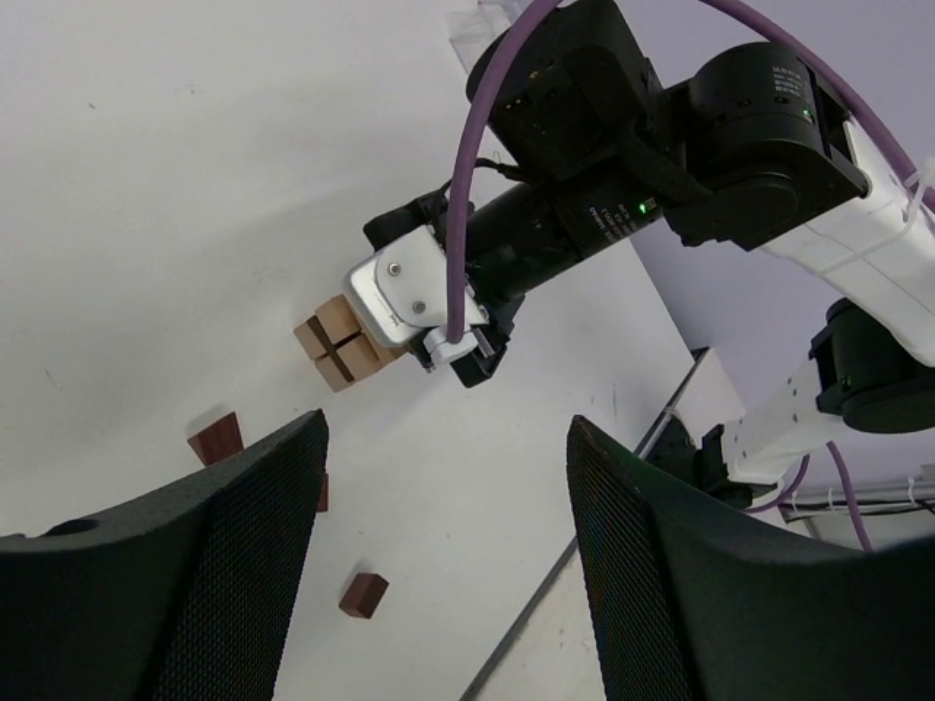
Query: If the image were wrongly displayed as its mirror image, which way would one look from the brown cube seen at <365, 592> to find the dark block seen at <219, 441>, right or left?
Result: right
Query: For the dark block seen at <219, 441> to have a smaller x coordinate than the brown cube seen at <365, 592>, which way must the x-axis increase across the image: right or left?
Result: right
